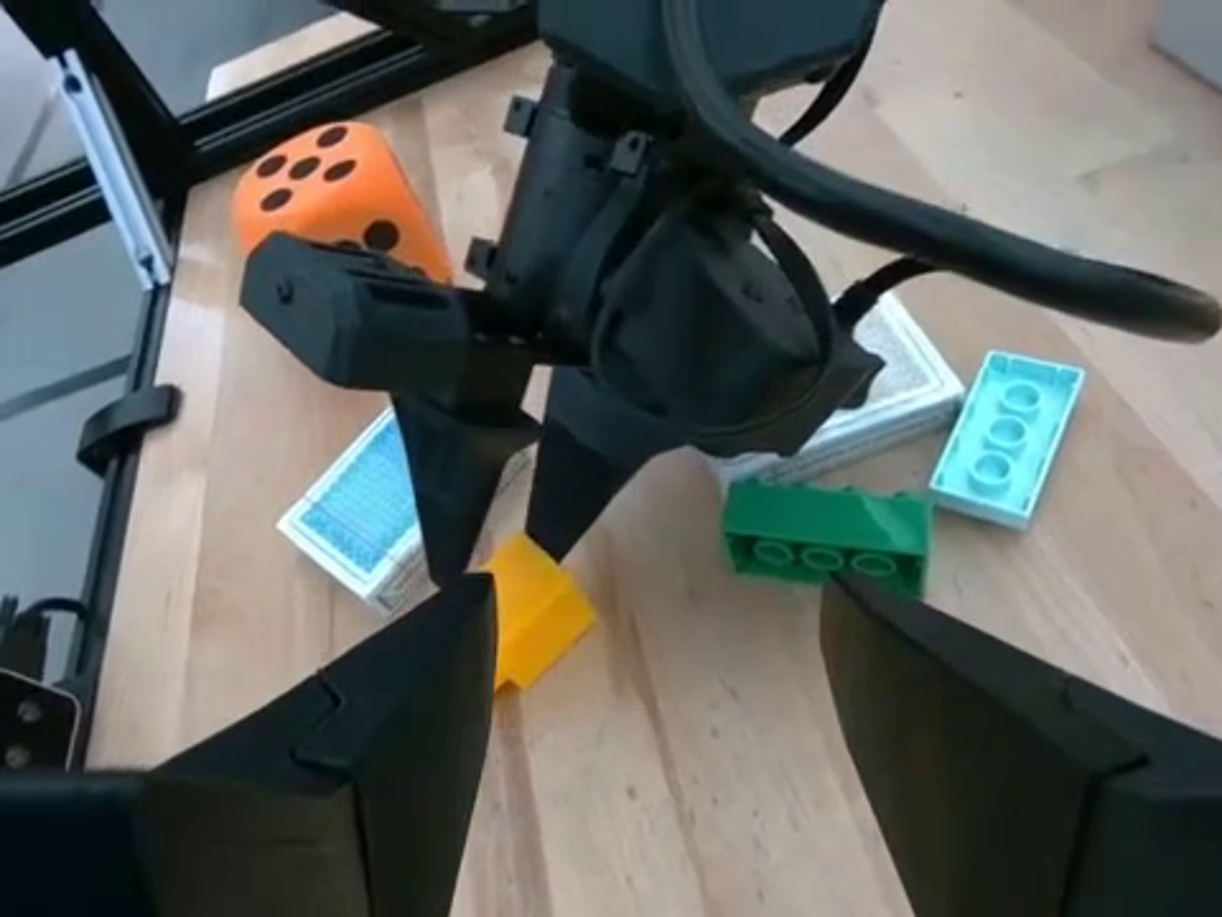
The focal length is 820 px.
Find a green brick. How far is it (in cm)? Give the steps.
Position in the image: (826, 533)
Edge pixels: (722, 524), (928, 545)
Size in pixels = sqrt((928 - 722)^2 + (545 - 524)^2) = 207 px
True size ≈ 6.2 cm
Distance from the camera = focal length * true size / size in pixels = 820 * 6.2 / 207 = 24.6 cm
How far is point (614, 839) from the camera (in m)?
0.253
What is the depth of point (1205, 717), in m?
0.224
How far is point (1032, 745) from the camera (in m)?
0.064
